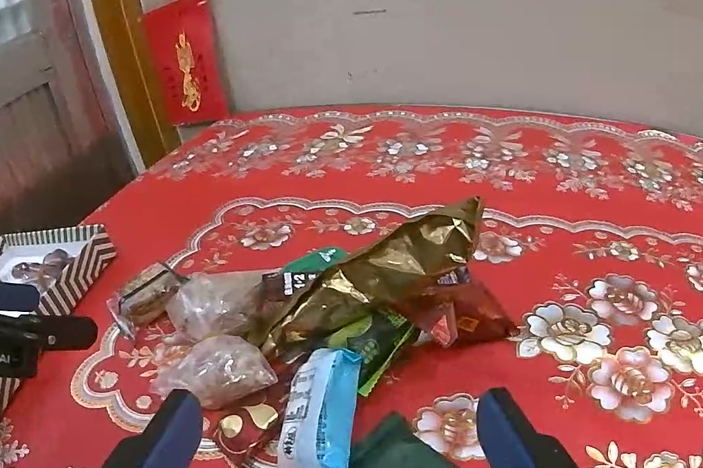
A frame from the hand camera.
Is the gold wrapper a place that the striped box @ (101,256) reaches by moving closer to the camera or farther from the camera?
closer
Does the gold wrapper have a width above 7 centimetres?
no
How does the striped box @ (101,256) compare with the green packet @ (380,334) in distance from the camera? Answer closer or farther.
farther
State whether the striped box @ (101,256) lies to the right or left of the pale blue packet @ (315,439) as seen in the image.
left
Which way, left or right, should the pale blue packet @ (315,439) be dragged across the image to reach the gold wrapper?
right
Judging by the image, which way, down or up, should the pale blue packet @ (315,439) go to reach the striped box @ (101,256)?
up
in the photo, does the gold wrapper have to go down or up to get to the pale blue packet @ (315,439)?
down
